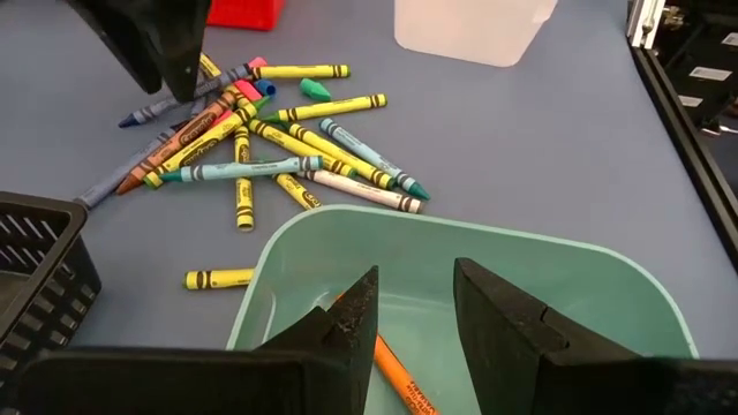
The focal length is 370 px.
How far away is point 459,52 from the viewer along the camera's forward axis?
31.6cm

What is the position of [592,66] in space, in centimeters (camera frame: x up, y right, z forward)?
(13.3, 20.1, 33.8)

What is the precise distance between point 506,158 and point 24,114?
32.2 cm

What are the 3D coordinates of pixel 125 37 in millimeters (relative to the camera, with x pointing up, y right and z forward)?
(101, -144, 215)

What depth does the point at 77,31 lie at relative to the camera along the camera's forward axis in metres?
0.30

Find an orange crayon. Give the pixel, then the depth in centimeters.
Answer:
[398,371], 16.0 centimeters

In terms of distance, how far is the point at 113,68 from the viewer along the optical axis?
0.28m

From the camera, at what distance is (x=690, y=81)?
18.54 inches

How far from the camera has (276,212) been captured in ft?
0.71

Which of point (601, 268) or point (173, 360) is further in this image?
point (601, 268)

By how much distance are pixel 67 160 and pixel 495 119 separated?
286 mm

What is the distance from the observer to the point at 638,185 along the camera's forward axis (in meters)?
0.26

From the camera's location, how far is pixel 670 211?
0.25 meters

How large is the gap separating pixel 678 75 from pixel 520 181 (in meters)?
0.39

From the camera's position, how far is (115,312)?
17.6 cm

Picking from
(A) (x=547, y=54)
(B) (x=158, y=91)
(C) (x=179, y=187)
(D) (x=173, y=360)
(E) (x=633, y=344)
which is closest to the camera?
(D) (x=173, y=360)

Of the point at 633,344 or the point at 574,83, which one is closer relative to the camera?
the point at 633,344

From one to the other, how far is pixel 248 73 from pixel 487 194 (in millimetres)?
189
